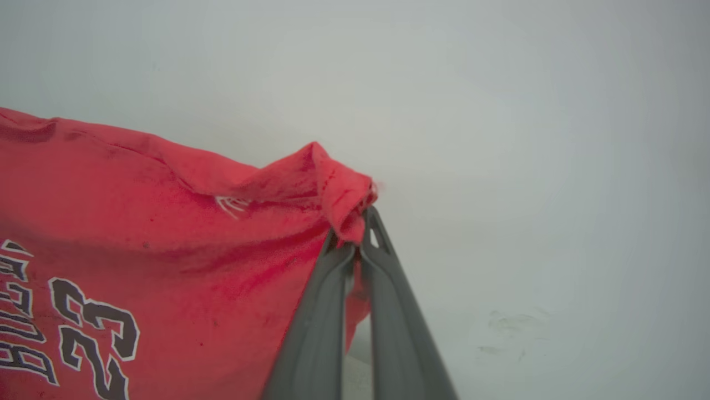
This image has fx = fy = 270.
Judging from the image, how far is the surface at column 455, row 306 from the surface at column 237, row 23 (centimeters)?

Somewhere around 56.7 centimetres.

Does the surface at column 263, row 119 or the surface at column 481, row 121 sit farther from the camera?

Farther: the surface at column 263, row 119

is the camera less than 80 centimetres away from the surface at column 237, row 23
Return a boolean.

True

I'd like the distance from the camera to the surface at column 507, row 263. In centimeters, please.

It's 42.0 centimetres away.

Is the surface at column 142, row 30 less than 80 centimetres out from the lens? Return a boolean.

True

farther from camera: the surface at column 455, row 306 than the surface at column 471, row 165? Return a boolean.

True

